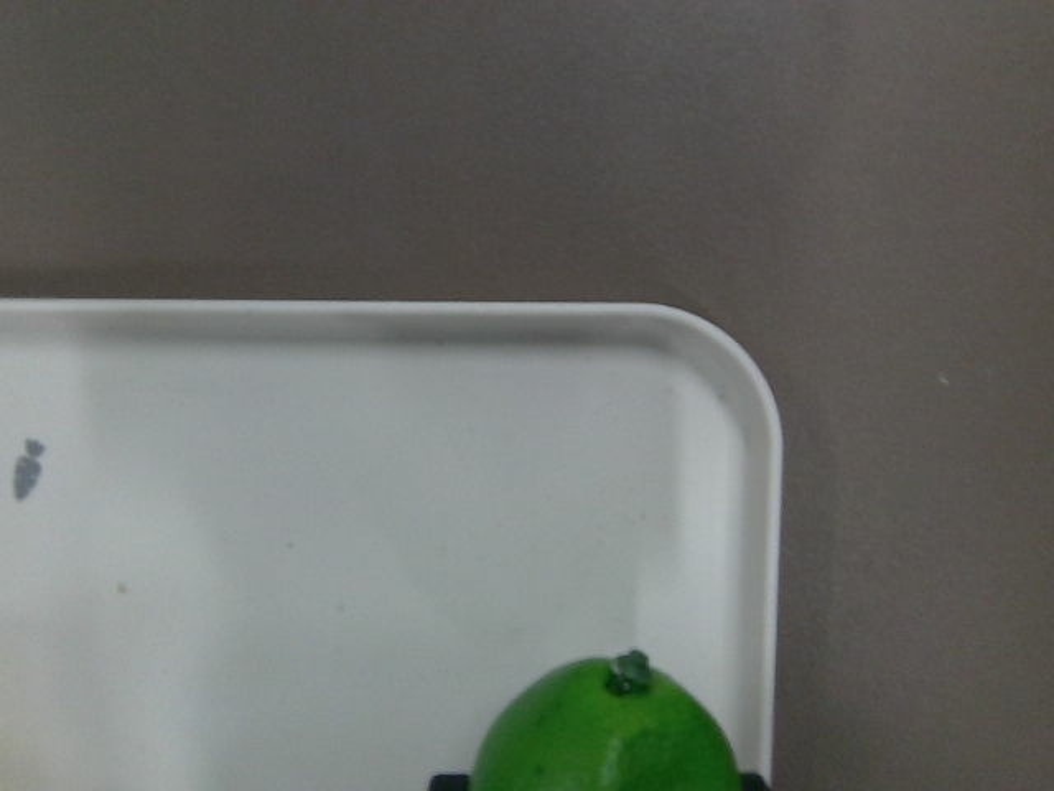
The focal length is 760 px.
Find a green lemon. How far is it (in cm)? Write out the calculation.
Pixel: (601, 724)
Edges: (496, 720), (715, 720)
Size in the image = 715 - 496 = 219 px
Physical size ≈ 4.1 cm
Distance from the camera = focal length * physical size / size in the image = 760 * 4.1 / 219 = 14.2 cm
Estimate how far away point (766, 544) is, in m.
0.182
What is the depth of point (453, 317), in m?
0.182
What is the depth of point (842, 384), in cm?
19.1
